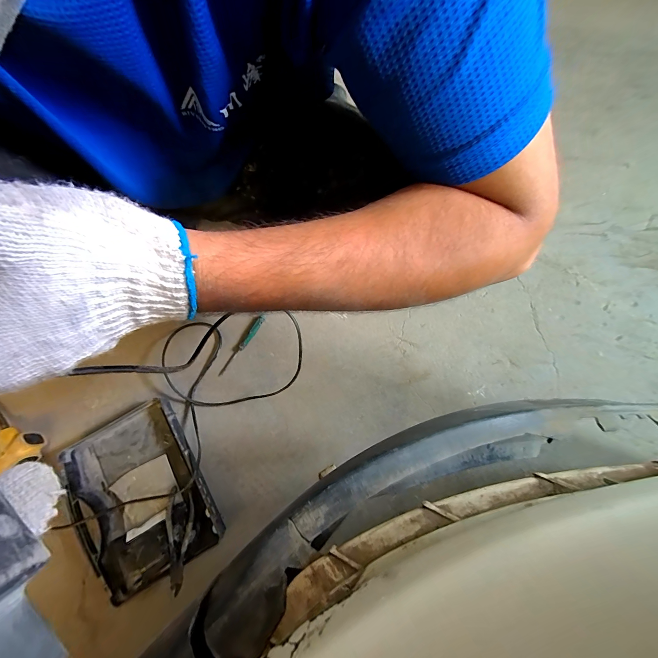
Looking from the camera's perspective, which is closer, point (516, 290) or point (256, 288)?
point (256, 288)

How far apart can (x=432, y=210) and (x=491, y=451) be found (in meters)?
0.317

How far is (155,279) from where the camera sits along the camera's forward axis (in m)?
0.125

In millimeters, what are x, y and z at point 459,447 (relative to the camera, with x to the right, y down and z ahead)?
(96, 87, 210)

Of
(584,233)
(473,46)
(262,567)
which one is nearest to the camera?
(473,46)

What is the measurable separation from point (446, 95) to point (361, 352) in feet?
1.514

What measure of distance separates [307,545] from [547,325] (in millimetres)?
578

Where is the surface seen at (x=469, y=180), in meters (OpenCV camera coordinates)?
(0.077, -0.081, 0.156)

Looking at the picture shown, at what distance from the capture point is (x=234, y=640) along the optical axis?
136 millimetres

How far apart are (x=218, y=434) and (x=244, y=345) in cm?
18.0

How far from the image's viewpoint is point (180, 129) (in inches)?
8.89

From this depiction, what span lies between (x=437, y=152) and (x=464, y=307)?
1.495 feet

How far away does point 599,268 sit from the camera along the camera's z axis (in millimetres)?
520

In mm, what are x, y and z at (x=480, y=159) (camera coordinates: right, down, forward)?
(79, -88, 148)

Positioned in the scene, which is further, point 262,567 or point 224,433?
point 224,433

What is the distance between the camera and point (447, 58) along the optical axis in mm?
125

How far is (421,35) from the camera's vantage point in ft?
0.395

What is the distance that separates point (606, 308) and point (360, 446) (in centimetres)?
53.2

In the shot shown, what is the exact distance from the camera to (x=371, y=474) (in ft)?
0.642

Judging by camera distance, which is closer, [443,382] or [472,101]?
[472,101]

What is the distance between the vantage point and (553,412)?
0.768 feet

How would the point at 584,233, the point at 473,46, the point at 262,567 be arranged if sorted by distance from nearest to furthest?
the point at 473,46 → the point at 262,567 → the point at 584,233

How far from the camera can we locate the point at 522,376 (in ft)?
1.759
